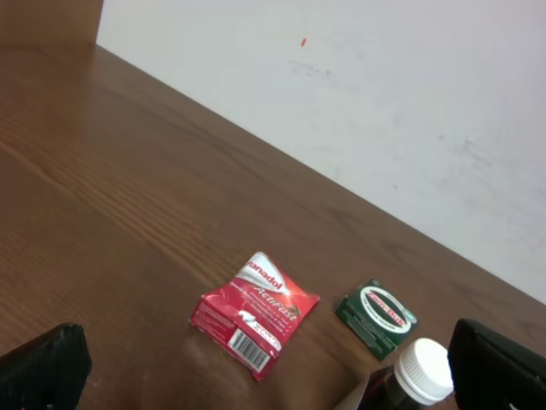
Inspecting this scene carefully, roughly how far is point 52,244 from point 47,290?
47mm

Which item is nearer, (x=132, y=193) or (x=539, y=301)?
(x=132, y=193)

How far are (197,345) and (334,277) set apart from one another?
0.624 feet

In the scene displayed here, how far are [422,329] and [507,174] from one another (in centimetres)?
27.7

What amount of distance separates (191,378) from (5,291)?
142 mm

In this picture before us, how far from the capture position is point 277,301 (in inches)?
11.96

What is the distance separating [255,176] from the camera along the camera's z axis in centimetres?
53.8

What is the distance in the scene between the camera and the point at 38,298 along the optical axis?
26.0 centimetres

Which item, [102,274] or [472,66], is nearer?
[102,274]

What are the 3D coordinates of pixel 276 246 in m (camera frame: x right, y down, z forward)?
(0.003, 0.046, 0.427)

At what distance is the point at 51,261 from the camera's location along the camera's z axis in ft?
0.947

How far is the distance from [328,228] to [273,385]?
256 millimetres

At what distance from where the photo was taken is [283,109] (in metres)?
0.621

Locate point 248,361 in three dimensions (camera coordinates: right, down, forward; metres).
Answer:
(-0.018, 0.115, 0.279)

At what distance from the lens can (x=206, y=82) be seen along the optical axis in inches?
25.50

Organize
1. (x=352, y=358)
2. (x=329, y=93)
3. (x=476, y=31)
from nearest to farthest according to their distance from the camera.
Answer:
1. (x=352, y=358)
2. (x=476, y=31)
3. (x=329, y=93)

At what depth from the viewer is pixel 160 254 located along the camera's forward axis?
0.343 m

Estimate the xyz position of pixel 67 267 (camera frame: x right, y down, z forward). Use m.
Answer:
(-0.161, 0.049, 0.291)

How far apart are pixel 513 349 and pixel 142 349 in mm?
245

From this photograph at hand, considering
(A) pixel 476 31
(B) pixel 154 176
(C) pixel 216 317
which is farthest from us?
(A) pixel 476 31

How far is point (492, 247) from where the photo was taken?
59.2cm

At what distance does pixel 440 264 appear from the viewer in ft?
1.838

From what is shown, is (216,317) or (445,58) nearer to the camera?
(216,317)
